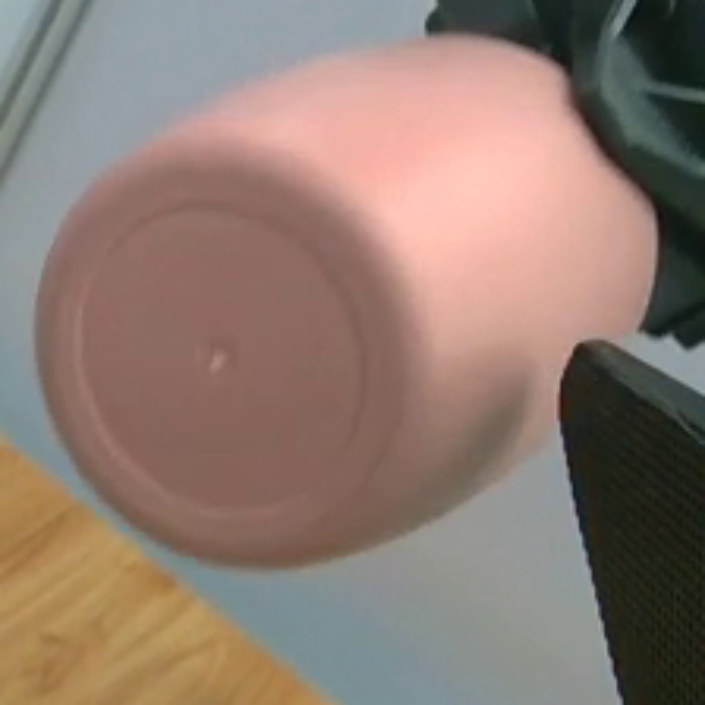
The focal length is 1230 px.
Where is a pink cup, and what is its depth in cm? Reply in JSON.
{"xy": [316, 306], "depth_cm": 14.7}
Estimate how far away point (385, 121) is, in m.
0.17
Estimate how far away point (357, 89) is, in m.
0.17
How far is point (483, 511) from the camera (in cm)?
84.4
